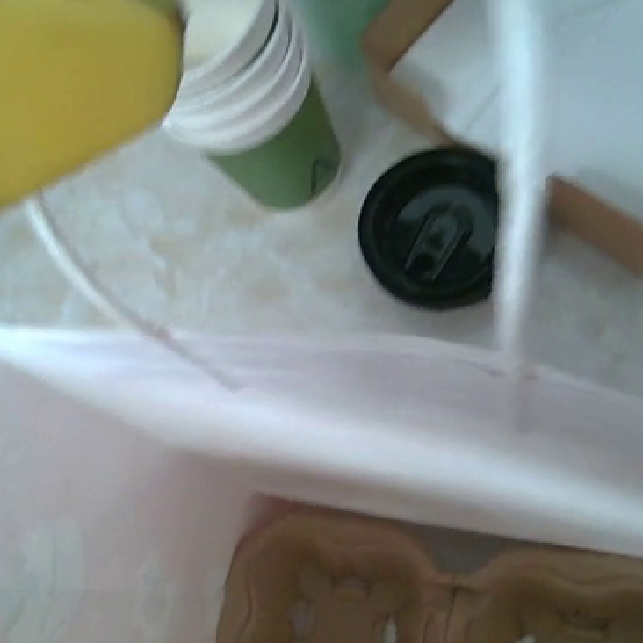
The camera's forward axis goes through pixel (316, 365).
Question: Give three numbers, x, y, z, in centimeters: the position of the black lid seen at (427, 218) relative to the camera, with axes x forward, y left, z up.
Answer: 39.6, -6.4, 8.4

